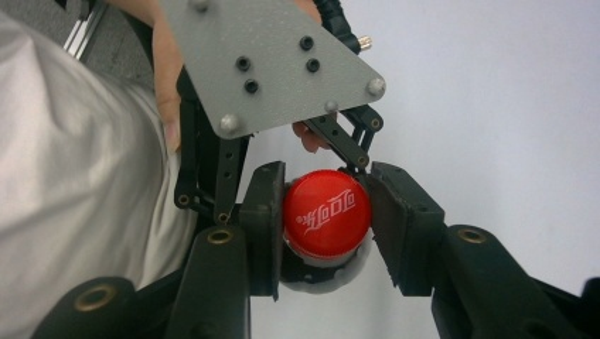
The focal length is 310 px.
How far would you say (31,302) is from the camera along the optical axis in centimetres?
23.3

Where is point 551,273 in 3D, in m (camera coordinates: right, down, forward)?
(0.235, 0.097, 0.285)

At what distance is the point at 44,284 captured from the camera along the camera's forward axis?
23.7 cm

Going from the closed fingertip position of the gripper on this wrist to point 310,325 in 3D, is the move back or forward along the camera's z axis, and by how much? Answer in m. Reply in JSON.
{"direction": "forward", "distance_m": 0.163}

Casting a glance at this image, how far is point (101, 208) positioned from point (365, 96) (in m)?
0.25

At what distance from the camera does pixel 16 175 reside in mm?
222

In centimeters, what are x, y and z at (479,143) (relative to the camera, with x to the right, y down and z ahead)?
(19.3, -2.8, 32.8)

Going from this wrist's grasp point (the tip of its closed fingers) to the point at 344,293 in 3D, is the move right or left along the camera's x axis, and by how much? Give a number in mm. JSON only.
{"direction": "right", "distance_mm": 33}

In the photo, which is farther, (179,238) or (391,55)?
(391,55)

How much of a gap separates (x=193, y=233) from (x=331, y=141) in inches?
9.96

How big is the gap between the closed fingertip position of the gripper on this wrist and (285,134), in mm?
230

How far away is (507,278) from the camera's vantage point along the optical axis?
0.06 m

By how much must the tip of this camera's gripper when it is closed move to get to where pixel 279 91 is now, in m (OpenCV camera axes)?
(-0.017, -0.037, 0.007)

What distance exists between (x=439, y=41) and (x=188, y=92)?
32.7 cm

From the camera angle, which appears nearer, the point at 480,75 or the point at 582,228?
the point at 582,228

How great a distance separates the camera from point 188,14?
0.11 metres

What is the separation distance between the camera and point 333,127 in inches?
6.78

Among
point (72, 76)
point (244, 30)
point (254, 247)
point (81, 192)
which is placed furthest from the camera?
point (72, 76)

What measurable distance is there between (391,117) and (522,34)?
205 mm

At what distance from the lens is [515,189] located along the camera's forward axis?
31.1cm

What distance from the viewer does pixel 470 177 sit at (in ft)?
1.04

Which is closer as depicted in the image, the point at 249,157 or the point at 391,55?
the point at 249,157

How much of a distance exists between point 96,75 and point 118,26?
3.410ft

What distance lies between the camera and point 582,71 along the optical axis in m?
0.35

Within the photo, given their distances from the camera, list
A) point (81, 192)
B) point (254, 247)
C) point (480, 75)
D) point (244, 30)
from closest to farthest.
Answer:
point (254, 247)
point (244, 30)
point (81, 192)
point (480, 75)

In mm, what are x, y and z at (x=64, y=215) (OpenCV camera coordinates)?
(-187, 37, 243)
